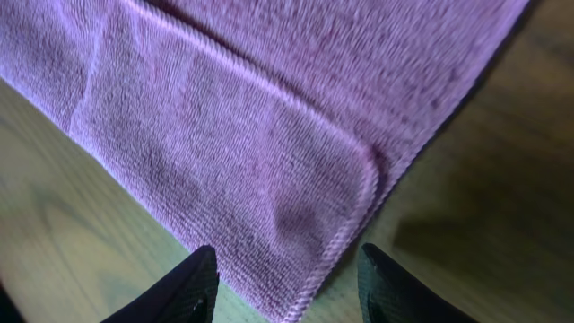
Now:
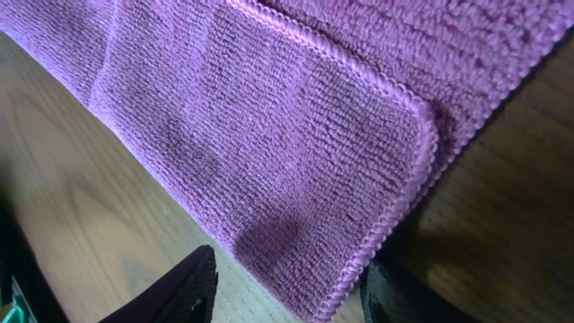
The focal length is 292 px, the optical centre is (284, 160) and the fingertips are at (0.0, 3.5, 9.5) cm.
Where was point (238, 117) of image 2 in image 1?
[215, 149]
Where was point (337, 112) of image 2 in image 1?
[300, 150]
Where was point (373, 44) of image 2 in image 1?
[328, 96]
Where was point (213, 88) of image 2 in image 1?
[193, 122]
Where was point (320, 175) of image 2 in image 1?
[287, 201]
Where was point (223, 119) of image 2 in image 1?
[202, 150]
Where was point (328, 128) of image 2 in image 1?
[293, 164]
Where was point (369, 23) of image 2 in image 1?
[323, 81]
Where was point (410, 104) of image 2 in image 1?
[357, 145]
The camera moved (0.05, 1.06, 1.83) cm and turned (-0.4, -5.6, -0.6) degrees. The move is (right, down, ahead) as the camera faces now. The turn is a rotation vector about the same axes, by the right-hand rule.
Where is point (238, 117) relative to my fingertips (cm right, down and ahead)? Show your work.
Match in image 1: (215, 149)
Lens distortion: small
Without the rotation = (215, 149) rotated by (0.4, 5.6, 0.6) degrees = (245, 147)
Parallax in y = 147 - 117 = 30 px
Pixels from centre = 147 - 160 = -13 px
Depth = (focal length * move down - pixels from centre * move ahead) / parallax = (292 * 1.06 - (-13) * 1.83) / 30 = (309.52 - (-23.79)) / 30 = 333.31 / 30 = 11.1 cm
Right of the camera = (x - centre x) * depth / focal length = (238 - 284) * 11.1 / 292 = -1.7 cm
Down from the camera = (y - centre y) * depth / focal length = (117 - 160) * 11.1 / 292 = -1.6 cm
Offset = (right, down, depth) - fingertips = (-1.7, -1.6, 11.1) - (0.0, 3.5, 9.5) = (-1.7, -5.1, 1.6) cm
If I closed now, would that point be between the fingertips? no
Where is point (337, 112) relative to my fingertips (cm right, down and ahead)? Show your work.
Match in image 1: (300, 150)
Lens distortion: small
Without the rotation = (300, 150) rotated by (0.4, 5.6, 0.6) degrees = (329, 148)
Parallax in y = 148 - 112 = 36 px
Pixels from centre = 148 - 160 = -12 px
Depth = (focal length * move down - pixels from centre * move ahead) / parallax = (292 * 1.06 - (-12) * 1.83) / 36 = (309.52 - (-21.96)) / 36 = 331.48 / 36 = 9.2 cm
Right of the camera = (x - centre x) * depth / focal length = (337 - 284) * 9.2 / 292 = 1.7 cm
Down from the camera = (y - centre y) * depth / focal length = (112 - 160) * 9.2 / 292 = -1.5 cm
Offset = (right, down, depth) - fingertips = (1.7, -1.5, 9.2) - (0.0, 3.5, 9.5) = (1.7, -5.0, -0.3) cm
If I closed now, would that point be between the fingertips? no
